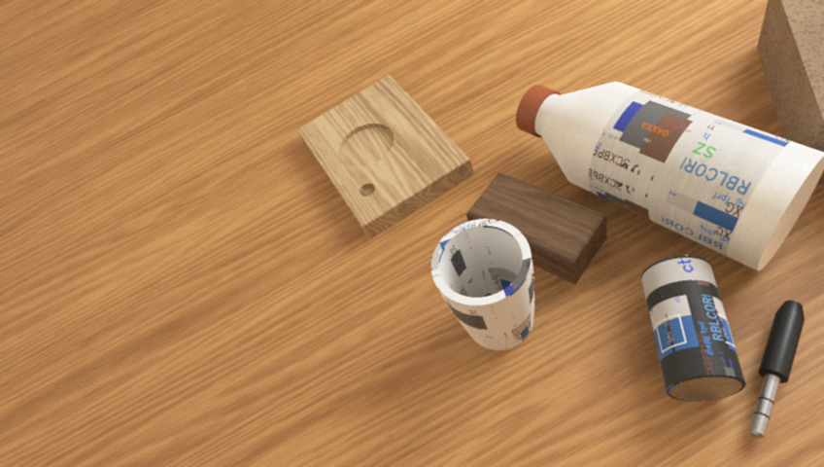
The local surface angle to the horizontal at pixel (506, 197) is 0 degrees.
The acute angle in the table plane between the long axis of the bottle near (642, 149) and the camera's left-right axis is 44 degrees.
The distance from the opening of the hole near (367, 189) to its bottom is 5mm.
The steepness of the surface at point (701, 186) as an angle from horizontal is 45 degrees.
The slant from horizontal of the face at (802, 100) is 90 degrees.
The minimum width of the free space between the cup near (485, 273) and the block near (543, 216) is 17mm.
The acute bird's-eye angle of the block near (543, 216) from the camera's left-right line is 38 degrees.
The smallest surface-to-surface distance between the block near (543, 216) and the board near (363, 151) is 30mm.
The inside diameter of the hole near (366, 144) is 41mm.
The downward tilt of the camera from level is 52 degrees.
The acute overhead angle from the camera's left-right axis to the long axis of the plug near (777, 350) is 60 degrees.
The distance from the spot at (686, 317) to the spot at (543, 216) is 93mm.
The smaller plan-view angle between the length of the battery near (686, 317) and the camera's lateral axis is 88 degrees.
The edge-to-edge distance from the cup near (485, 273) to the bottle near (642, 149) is 63mm.
